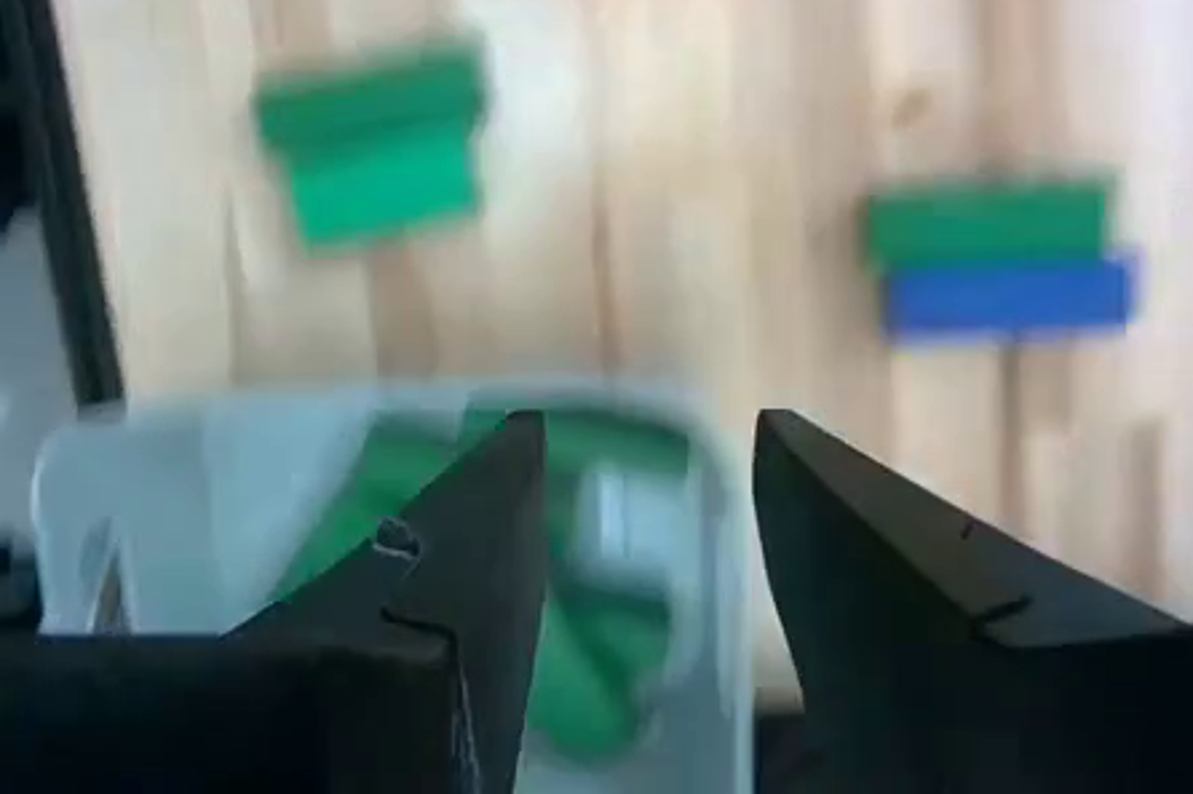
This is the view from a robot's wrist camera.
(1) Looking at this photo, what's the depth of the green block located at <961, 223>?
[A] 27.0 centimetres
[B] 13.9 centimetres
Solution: [A] 27.0 centimetres
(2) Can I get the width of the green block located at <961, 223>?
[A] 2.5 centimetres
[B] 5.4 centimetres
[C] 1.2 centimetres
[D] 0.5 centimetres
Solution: [A] 2.5 centimetres
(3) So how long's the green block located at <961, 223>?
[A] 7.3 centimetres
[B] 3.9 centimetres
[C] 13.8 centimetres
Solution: [A] 7.3 centimetres
